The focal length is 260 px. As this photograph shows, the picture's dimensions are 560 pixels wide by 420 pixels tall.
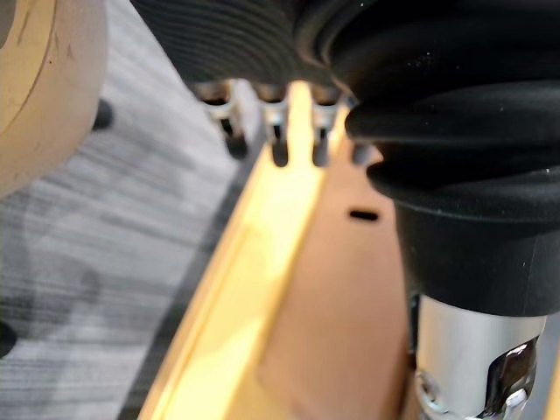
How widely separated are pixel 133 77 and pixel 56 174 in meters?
0.222

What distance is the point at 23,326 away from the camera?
44.1cm

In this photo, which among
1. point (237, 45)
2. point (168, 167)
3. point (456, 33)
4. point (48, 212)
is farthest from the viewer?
point (168, 167)

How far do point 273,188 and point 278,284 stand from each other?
0.200m

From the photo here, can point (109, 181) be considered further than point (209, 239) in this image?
No

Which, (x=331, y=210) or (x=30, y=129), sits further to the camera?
(x=331, y=210)

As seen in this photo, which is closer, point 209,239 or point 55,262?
point 55,262

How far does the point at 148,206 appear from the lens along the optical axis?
552 mm

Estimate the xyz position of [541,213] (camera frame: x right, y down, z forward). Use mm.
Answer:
(80, -2, 83)

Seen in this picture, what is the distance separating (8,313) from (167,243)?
268mm

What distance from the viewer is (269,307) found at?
54.7 centimetres

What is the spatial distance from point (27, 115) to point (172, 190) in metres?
0.487

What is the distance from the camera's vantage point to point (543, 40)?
2.74 inches

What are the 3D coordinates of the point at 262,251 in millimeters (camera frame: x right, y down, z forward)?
(-49, 63, 515)

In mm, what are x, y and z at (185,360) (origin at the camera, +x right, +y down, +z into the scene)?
(-173, 240, 451)

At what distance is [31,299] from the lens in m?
0.445

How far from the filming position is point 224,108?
0.165m

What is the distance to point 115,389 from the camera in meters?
0.550

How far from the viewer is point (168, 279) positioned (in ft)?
1.961

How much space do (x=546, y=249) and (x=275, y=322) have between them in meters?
0.512

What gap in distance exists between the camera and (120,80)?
1.598 feet

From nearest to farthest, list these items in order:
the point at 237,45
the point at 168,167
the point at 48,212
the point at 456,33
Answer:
the point at 456,33, the point at 237,45, the point at 48,212, the point at 168,167
